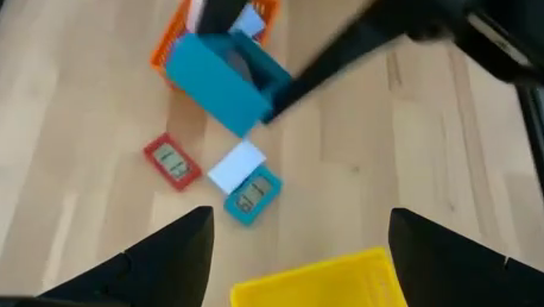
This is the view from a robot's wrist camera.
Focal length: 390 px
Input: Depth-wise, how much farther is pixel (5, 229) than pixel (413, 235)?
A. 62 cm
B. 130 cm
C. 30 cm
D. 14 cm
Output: C
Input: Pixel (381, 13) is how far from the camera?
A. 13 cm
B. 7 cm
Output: A
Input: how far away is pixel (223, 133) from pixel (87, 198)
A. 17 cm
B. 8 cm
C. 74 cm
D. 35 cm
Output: A
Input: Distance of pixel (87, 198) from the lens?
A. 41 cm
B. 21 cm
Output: A
